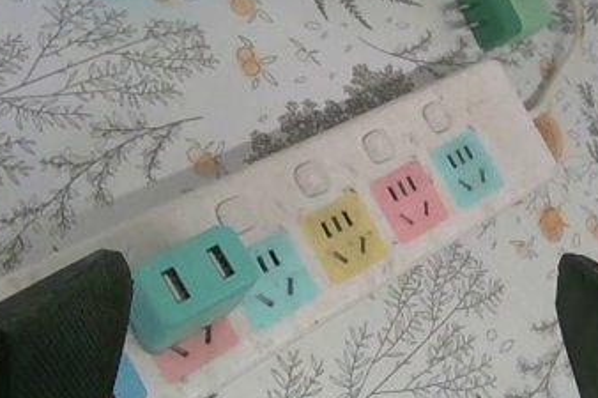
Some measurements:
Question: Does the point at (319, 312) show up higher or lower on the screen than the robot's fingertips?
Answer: lower

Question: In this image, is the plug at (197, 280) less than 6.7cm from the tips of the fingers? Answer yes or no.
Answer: no

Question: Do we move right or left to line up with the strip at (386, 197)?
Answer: right

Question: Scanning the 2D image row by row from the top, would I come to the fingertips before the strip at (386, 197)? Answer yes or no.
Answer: no

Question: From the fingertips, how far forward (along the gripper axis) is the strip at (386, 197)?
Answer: about 129mm

